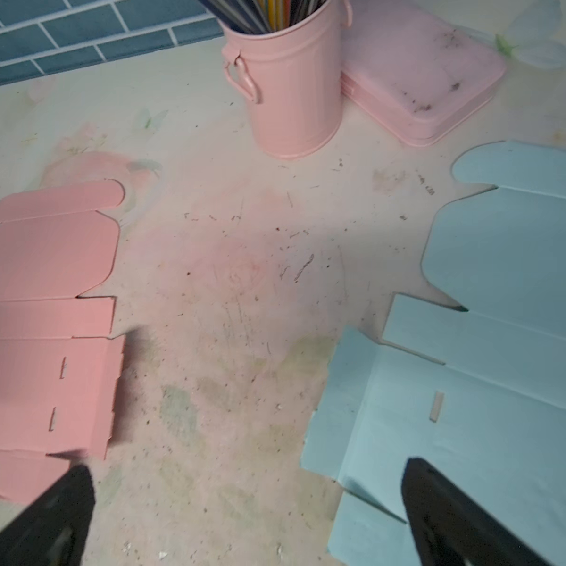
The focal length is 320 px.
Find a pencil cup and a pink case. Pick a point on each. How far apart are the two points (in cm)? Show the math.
Pencil cup: at (285, 63), depth ≈ 23.4 cm
Pink case: at (423, 75), depth ≈ 27.4 cm
Offset across the image ≈ 12.5 cm
Depth offset = 27.4 - 23.4 = 4.0 cm
Straight-line distance = √(offset across the image² + depth offset²) = √(12.5² + 4.0²) = 13.1 cm
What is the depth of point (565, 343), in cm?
21.6
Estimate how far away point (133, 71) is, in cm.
43.8
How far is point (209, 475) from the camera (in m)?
0.25
